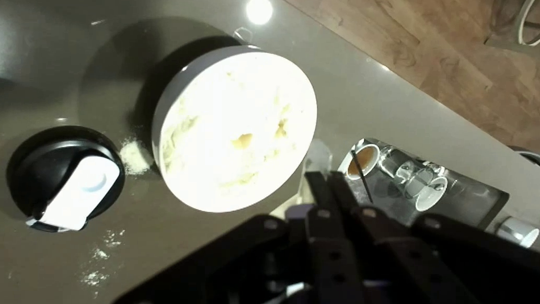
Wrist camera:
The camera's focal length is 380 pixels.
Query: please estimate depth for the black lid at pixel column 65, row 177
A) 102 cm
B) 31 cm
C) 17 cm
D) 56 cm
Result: B)
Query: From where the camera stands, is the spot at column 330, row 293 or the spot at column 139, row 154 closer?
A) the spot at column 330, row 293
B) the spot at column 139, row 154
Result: A)
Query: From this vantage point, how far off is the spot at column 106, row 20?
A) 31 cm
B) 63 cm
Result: A)
